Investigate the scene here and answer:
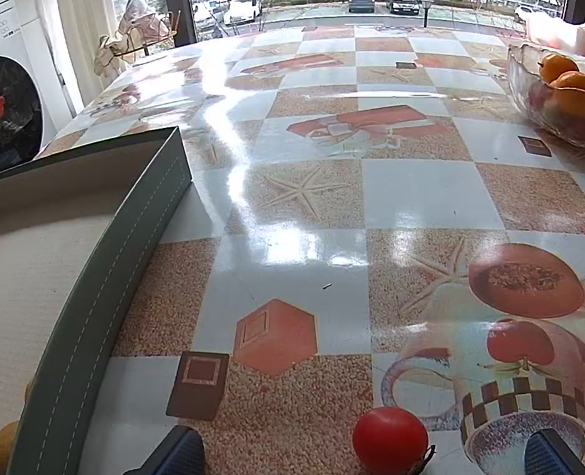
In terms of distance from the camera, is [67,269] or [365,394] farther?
[67,269]

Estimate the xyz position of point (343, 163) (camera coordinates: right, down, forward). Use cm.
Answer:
(2.8, -4.2, 21.5)

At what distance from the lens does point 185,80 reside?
39.3 cm

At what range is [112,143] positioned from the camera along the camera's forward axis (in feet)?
0.705

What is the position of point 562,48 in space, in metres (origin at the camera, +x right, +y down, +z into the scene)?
(0.977, -0.821, 1.111)

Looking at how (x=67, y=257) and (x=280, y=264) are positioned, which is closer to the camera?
(x=280, y=264)

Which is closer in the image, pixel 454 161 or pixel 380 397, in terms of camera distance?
pixel 380 397

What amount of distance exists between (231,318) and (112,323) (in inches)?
2.02

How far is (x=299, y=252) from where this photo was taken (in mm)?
165

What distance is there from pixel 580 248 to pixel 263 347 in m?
0.152

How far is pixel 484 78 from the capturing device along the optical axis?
1.061 feet

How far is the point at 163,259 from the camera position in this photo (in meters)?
0.176

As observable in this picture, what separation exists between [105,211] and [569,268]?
24.9 centimetres

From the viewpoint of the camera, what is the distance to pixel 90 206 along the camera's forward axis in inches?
8.77

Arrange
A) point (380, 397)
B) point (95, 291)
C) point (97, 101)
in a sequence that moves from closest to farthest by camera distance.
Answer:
point (380, 397)
point (95, 291)
point (97, 101)

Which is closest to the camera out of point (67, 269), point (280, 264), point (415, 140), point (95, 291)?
point (95, 291)

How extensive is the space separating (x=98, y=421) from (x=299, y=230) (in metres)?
0.117

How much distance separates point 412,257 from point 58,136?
39.7cm

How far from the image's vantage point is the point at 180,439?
0.095 m

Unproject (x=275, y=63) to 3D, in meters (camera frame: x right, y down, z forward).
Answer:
(-0.025, -0.188, 0.388)

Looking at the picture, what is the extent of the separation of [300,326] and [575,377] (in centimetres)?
10.4

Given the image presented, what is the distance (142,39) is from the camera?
1268 millimetres

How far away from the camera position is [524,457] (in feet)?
0.284
